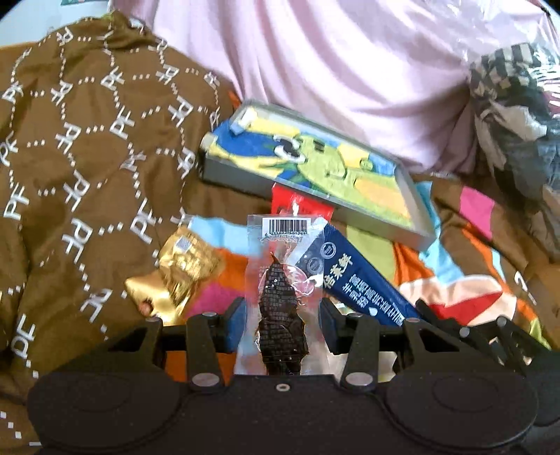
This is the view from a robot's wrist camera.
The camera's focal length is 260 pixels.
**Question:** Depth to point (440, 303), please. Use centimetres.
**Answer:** about 32 centimetres

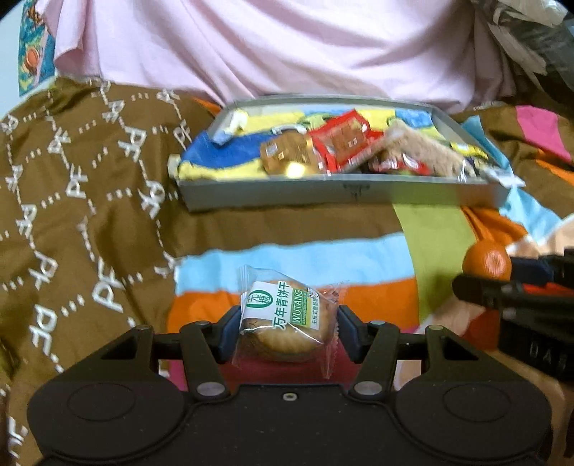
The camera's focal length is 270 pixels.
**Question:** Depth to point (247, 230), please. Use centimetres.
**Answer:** about 24 centimetres

